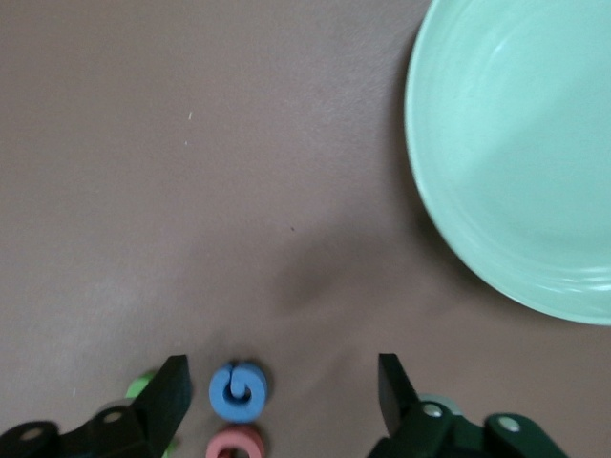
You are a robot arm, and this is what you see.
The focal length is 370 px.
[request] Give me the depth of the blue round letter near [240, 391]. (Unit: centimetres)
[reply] ~20.3 centimeters
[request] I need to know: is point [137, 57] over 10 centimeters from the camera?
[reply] yes
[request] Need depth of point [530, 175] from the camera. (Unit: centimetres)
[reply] ~18.8 centimeters
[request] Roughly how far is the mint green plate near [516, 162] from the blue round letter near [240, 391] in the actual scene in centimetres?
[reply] ~19.0 centimeters
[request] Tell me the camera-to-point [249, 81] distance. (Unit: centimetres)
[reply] ~19.2 centimeters
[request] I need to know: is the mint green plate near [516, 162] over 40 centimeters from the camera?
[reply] no
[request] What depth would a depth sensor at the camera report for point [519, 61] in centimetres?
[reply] ~18.3 centimeters
